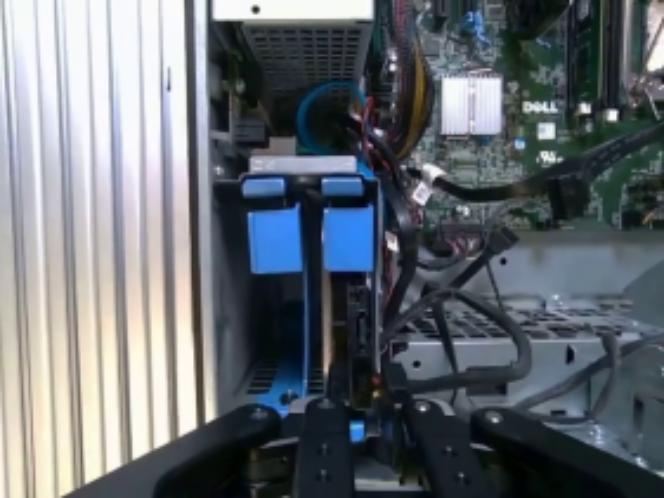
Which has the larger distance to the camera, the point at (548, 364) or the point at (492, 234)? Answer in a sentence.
Depth comparison of the point at (548, 364) and the point at (492, 234): the farther is the point at (492, 234).
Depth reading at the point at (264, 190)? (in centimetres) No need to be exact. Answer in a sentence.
The point at (264, 190) lies at roughly 16 centimetres from the camera.
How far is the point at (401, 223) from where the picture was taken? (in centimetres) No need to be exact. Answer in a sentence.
As far as I can tell, the point at (401, 223) is 21 centimetres from the camera.
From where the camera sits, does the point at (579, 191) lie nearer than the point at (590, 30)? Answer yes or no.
yes
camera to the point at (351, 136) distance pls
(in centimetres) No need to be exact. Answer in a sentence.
As far as I can tell, the point at (351, 136) is 23 centimetres from the camera.
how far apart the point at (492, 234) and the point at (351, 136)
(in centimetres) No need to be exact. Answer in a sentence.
The estimated distance from the point at (351, 136) to the point at (492, 234) is 13 centimetres.
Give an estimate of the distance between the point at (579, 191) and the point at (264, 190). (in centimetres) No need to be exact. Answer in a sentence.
As the crow flies, the point at (579, 191) to the point at (264, 190) is 11 centimetres.
